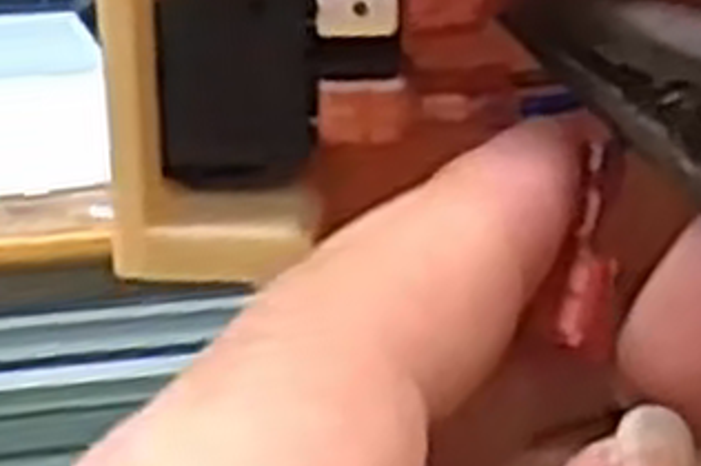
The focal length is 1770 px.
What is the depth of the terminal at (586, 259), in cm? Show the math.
Edge pixels: (616, 145), (577, 353)
Physical span ≈ 2.3 cm
Apparent span = sqrt((616 - 577)^2 + (353 - 145)^2) = 212 px
Depth = focal length * physical span / apparent span = 1770 * 2.3 / 212 = 19.2 cm
